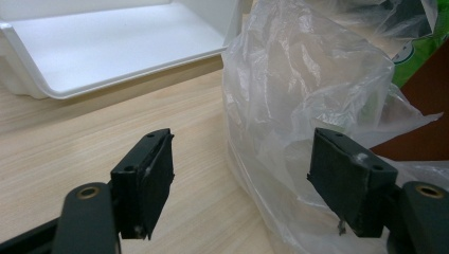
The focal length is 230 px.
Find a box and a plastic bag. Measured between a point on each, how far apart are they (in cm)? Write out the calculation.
Box: at (79, 44), depth ≈ 29.2 cm
Plastic bag: at (307, 74), depth ≈ 14.4 cm
Difference in the image plane ≈ 24.8 cm
Depth difference = 29.2 − 14.4 = 14.8 cm
Straight-line distance = √(difference in the image plane² + depth difference²) = √(24.8² + 14.8²) = 28.9 cm
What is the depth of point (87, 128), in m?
0.213
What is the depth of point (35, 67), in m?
0.187
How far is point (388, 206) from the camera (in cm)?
6.7
